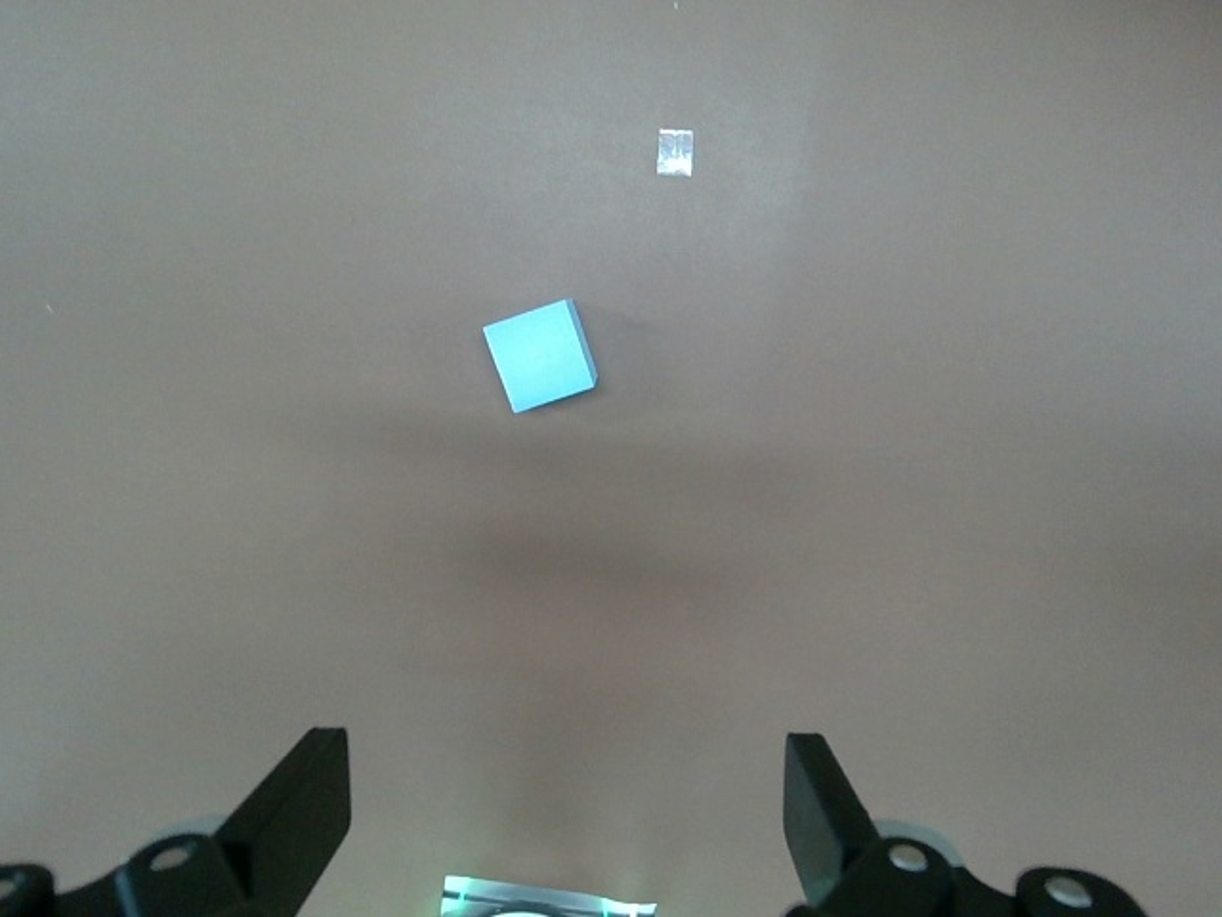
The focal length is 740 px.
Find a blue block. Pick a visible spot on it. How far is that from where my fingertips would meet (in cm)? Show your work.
Where the fingertips would meet: at (570, 746), depth ≈ 16.4 cm
Blue block: at (541, 352), depth ≈ 50.0 cm
Forward = object depth − fingertip depth = 50.0 − 16.4 = 33.6 cm
Right of the fingertips ≈ -4.1 cm
Down from the fingertips ≈ -13.9 cm
Total distance = √(forward² + right² + down²) = √(33.6² + (-4.1)² + (-13.9)²) = 36.6 cm
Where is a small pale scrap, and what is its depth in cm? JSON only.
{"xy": [676, 142], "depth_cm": 51.0}
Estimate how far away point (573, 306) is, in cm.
51.1
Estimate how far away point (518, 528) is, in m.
0.589
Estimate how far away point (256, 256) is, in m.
0.534
